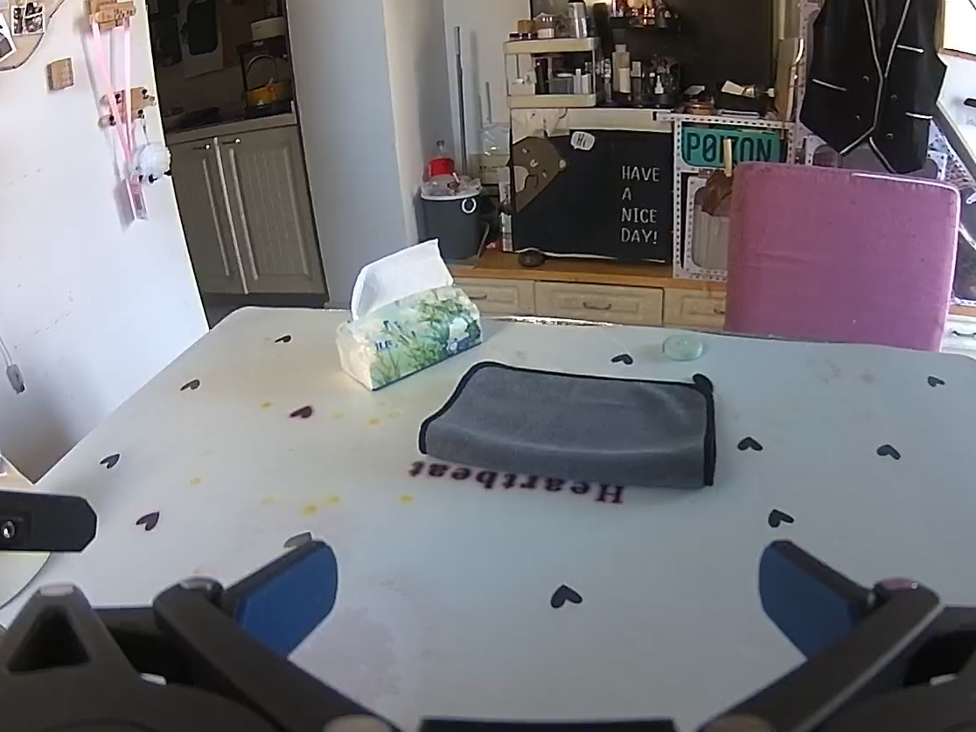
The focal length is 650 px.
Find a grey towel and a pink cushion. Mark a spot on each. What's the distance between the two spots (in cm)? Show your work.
Grey towel: at (551, 424), depth: about 70.2 cm
Pink cushion: at (833, 254), depth: about 187.2 cm
Offset across the image: about 98.5 cm
Depth offset = 187.2 - 70.2 = 117.0 cm
Distance = sqrt(offset across the image^2 + depth offset^2) = sqrt(98.5^2 + 117.0^2) = 152.9 cm
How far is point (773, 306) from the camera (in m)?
1.973
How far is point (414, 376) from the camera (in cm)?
82.0
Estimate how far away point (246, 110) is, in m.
2.399
